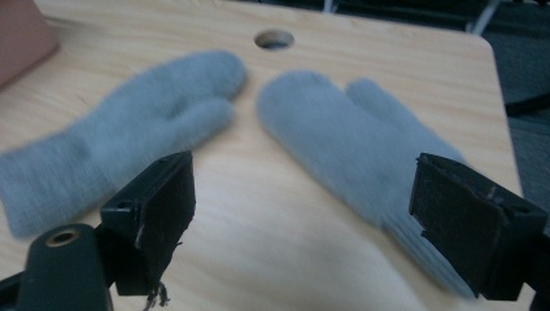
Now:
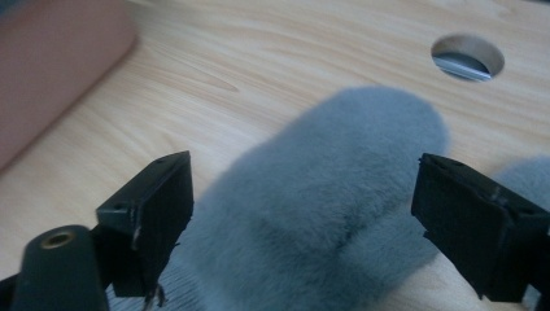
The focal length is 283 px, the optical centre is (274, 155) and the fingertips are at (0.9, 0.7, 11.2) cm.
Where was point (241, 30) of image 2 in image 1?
[135, 37]
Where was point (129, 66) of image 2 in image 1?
[51, 61]
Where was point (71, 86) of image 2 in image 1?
[5, 70]
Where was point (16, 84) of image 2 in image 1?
out of view
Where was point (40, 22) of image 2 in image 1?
out of view
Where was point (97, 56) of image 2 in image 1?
[26, 51]
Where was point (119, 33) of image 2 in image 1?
[43, 37]
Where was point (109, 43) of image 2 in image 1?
[35, 43]
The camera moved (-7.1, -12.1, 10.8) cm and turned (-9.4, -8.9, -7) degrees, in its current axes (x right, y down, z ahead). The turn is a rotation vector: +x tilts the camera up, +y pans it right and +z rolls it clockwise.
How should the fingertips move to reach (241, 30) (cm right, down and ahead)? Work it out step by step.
Same point in image 1: (135, 37)
Lens distortion: small
Without the rotation = (135, 37) rotated by (9.4, 8.9, 7) degrees = (195, -27)
Parallax in y = -27 - 30 = -57 px
Pixels from centre = -27 - 155 = -182 px
Depth = (focal length · move down - pixels from centre · move ahead) / parallax = (283 · (-12.1) - (-182) · 10.8) / (-57) = (-3424.3 - (-1965.6)) / (-57) = -1458.7 / (-57) = 25.6 cm
Right of the camera = (x - centre x) · depth / focal length = (241 - 274) · 25.6 / 283 = -3.0 cm
Down from the camera = (y - centre y) · depth / focal length = (30 - 155) · 25.6 / 283 = -11.3 cm
Offset = (right, down, depth) - fingertips = (-3.0, -11.3, 25.6) - (0.9, 0.7, 11.2) = (-3.9, -12.0, 14.4) cm
Between the fingers? no
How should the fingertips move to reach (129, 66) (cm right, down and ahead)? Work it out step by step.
Same point in image 1: (51, 61)
Lens distortion: small
Without the rotation = (51, 61) rotated by (9.4, 8.9, 7) degrees = (117, -5)
Parallax in y = -5 - 66 = -71 px
Pixels from centre = -5 - 155 = -160 px
Depth = (focal length · move down - pixels from centre · move ahead) / parallax = (283 · (-12.1) - (-160) · 10.8) / (-71) = (-3424.3 - (-1728)) / (-71) = -1696.3 / (-71) = 23.9 cm
Right of the camera = (x - centre x) · depth / focal length = (129 - 274) · 23.9 / 283 = -12.2 cm
Down from the camera = (y - centre y) · depth / focal length = (66 - 155) · 23.9 / 283 = -7.5 cm
Offset = (right, down, depth) - fingertips = (-12.2, -7.5, 23.9) - (0.9, 0.7, 11.2) = (-13.1, -8.2, 12.7) cm
Between the fingers? no
